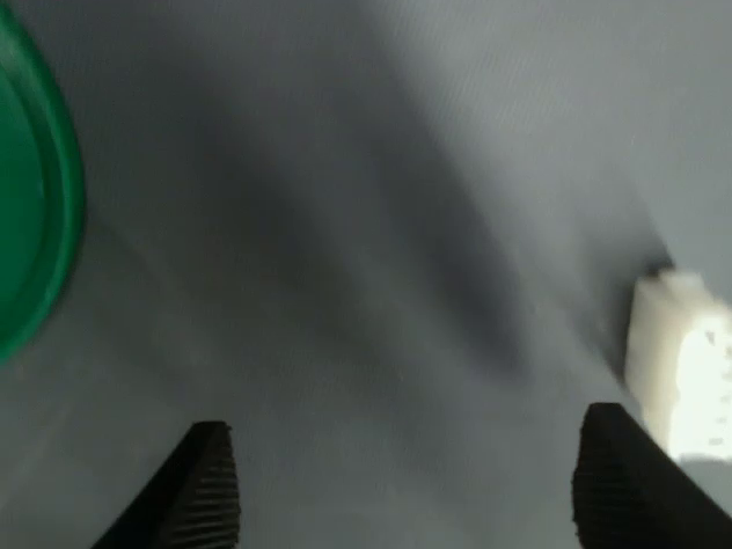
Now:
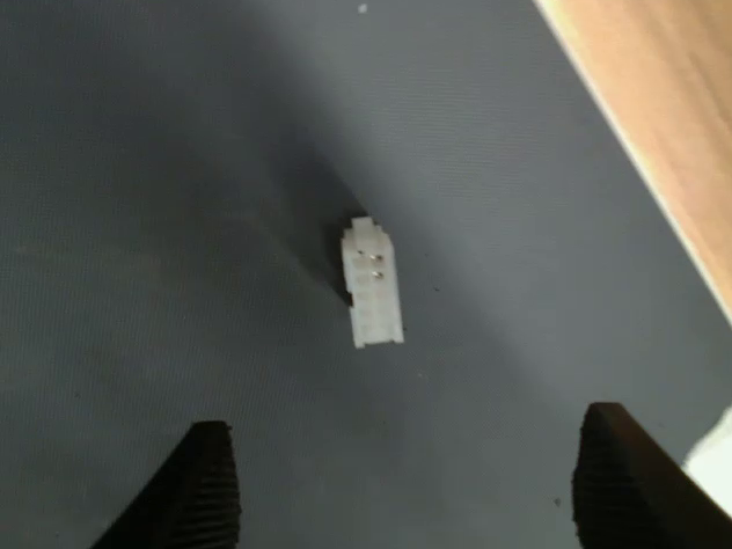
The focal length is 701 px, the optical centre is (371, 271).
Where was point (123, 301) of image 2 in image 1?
[328, 352]
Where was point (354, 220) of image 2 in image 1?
[668, 276]
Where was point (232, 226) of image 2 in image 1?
[488, 266]
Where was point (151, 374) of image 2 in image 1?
[349, 444]
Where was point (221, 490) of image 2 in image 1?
on the gripper
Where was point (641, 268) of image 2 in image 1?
out of view
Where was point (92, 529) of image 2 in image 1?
out of view
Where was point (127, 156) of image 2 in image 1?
[365, 164]
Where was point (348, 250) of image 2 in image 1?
[694, 333]
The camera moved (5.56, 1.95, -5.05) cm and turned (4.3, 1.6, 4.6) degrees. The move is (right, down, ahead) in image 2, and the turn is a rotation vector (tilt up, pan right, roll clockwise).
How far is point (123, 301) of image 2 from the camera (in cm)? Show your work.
In image 1: (328, 352)
Lens distortion: small
With the camera's turn undone = (328, 352) rotated by (-4.3, -1.6, -4.6) degrees = (317, 410)
Shift in x = 317 - 123 = 194 px
Pixels from centre = 317 - 371 = -54 px
Depth = (focal length * move right - pixels from centre * move ahead) / shift = (701 * 5.56 - (-54) * (-5.05)) / 194 = (3897.56 - 272.7) / 194 = 3624.86 / 194 = 18.7 cm
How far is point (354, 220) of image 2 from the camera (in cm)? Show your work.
In image 1: (668, 276)
Lens distortion: small
With the camera's turn undone = (668, 276) rotated by (-4.3, -1.6, -4.6) degrees = (647, 305)
Shift in x = 647 - 354 = 293 px
Pixels from centre = 647 - 371 = 276 px
Depth = (focal length * move right - pixels from centre * move ahead) / shift = (701 * 5.56 - 276 * (-5.05)) / 293 = (3897.56 - (-1393.8)) / 293 = 5291.36 / 293 = 18.1 cm
